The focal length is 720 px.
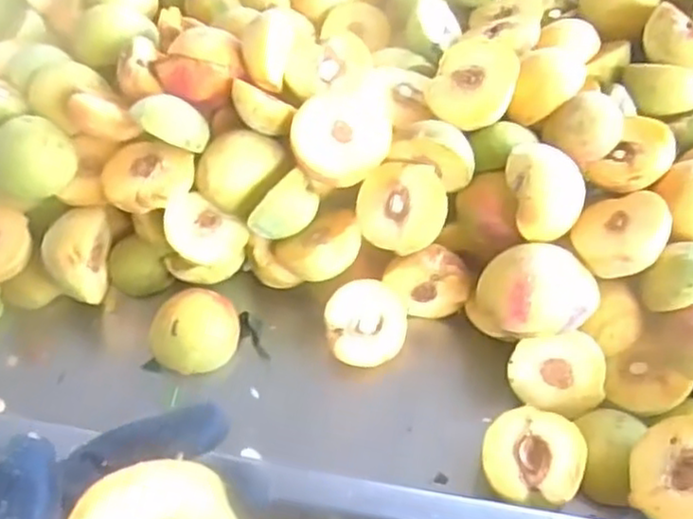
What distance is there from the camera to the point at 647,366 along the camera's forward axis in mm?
472

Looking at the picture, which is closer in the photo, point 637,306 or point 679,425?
point 679,425

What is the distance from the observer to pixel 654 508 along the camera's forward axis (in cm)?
39.9

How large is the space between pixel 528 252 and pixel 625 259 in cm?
5.9

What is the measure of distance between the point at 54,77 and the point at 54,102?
0.067 ft

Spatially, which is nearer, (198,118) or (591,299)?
(591,299)

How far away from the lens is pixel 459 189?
50.7cm

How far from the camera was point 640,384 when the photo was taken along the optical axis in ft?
1.536

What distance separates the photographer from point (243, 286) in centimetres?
56.6

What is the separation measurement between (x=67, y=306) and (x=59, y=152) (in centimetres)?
11.8

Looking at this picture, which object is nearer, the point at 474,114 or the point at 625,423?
the point at 625,423

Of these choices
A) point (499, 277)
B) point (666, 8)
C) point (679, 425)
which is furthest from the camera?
point (666, 8)

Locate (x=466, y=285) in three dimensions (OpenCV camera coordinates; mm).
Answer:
(84, 18, 503)

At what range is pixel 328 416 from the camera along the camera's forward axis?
1.624ft

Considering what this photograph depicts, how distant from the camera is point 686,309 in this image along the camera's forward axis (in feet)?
1.506

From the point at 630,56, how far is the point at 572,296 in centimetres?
23.6

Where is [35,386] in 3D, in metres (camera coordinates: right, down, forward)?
(-0.219, 0.090, 0.503)

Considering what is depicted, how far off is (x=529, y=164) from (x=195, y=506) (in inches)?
12.73

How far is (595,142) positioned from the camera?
1.653 feet

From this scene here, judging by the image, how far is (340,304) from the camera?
0.496 m

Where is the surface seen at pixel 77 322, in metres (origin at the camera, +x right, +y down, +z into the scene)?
(-0.202, 0.047, 0.536)

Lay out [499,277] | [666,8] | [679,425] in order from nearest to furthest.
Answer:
1. [679,425]
2. [499,277]
3. [666,8]

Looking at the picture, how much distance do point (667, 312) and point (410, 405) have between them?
7.12 inches
